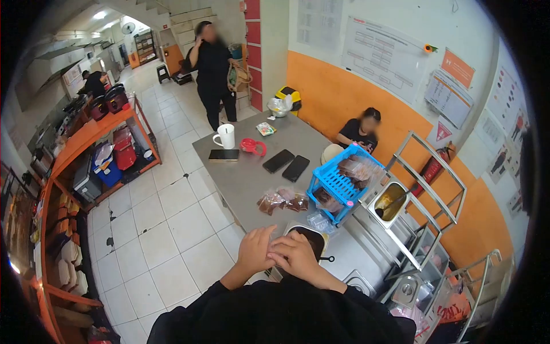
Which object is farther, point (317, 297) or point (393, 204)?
point (393, 204)

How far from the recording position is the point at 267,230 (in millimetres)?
385

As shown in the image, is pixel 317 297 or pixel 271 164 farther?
pixel 271 164

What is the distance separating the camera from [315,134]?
1067 millimetres

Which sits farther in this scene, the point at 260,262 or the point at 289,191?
the point at 289,191

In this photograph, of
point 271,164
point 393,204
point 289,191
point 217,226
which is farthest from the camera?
point 217,226

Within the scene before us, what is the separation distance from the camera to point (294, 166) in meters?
0.894

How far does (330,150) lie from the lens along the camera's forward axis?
893 millimetres

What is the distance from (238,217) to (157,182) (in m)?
1.500

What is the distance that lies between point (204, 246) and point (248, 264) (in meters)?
1.161

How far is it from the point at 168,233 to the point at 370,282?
5.232ft

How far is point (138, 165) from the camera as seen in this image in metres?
1.706

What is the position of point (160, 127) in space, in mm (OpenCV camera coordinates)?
(-1673, -698, 2403)

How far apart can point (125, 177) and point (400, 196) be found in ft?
8.013

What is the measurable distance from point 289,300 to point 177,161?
76.24 inches

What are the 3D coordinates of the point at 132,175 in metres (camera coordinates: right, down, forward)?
(-1.590, 0.047, 1.669)

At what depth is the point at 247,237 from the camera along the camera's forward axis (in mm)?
397

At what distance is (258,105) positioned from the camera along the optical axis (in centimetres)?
245.3

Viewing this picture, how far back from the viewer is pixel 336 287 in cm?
30.5

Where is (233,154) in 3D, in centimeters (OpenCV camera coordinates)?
(-18.0, -9.3, 98.9)

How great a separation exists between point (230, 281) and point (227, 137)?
0.709 metres

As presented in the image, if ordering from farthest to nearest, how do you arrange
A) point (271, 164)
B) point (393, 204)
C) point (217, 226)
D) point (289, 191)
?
1. point (217, 226)
2. point (271, 164)
3. point (289, 191)
4. point (393, 204)

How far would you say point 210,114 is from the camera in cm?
198.5
